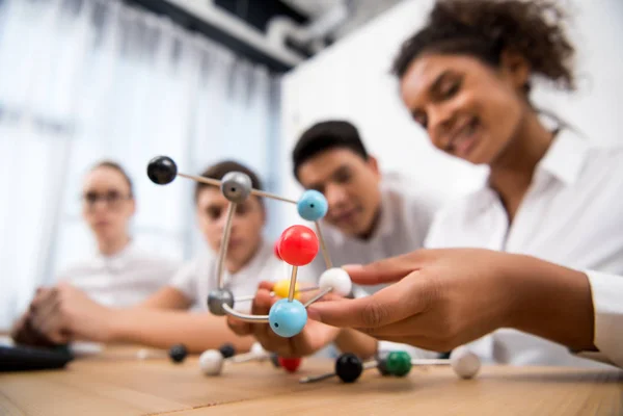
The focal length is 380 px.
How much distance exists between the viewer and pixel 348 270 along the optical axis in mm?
360

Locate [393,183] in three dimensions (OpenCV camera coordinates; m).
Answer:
(0.26, -0.08, 1.22)

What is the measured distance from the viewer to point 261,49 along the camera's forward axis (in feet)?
7.23

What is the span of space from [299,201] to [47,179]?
162 cm

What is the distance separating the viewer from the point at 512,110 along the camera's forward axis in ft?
2.78

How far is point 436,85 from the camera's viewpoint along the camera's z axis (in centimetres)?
86

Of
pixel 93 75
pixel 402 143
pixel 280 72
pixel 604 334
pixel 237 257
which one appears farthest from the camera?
pixel 280 72

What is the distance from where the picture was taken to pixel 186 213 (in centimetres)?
187

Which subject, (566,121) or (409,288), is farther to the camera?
(566,121)

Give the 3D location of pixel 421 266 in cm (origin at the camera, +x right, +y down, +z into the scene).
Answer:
(10, 5, 33)

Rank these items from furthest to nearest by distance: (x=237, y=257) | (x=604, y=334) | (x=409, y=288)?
1. (x=237, y=257)
2. (x=604, y=334)
3. (x=409, y=288)

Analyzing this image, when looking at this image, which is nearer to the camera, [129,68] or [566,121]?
[566,121]

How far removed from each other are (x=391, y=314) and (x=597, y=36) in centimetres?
114

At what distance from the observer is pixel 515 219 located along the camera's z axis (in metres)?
0.73

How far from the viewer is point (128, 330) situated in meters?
0.78

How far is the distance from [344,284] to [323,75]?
1674 mm

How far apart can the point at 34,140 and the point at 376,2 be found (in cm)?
159

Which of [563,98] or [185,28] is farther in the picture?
[185,28]

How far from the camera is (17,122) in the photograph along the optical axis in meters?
1.53

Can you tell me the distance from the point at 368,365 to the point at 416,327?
0.15 metres

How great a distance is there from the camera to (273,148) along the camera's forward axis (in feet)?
7.63

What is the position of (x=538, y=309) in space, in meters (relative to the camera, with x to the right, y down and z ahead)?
(0.23, 0.10, 0.39)

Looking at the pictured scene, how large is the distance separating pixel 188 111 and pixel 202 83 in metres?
0.22
